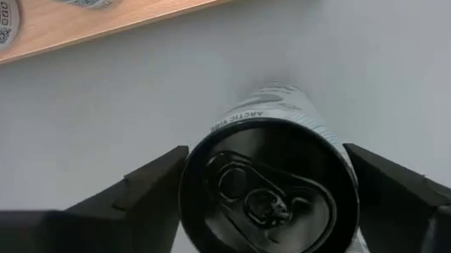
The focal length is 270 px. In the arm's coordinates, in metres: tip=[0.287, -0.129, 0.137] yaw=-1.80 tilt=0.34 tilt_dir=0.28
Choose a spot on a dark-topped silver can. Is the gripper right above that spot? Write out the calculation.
Dark-topped silver can: at (269, 188)
Spot straight below the gripper: (258, 155)
Error right in the picture ≈ 0.005 m
Error up in the picture ≈ -0.003 m
Picture right, in the arm's axes = (cos(yaw), sin(yaw)) = (cos(-1.80), sin(-1.80)) = (-0.227, -0.974)
Picture up, in the arm's axes = (-sin(yaw), cos(yaw)) = (0.974, -0.227)
Move = error right × picture right + error up × picture up = 0.005 × (-0.227, -0.974) + (-0.003) × (0.974, -0.227) = (-0.004, -0.004) m
Target = tip + move = (0.287, -0.129) + (-0.004, -0.004) = (0.283, -0.133) m
Length of the move = √((-0.004)² + (-0.004)²) = 0.006 m
Lined up (within 0.02 m)? 0.006 < 0.02, so yes
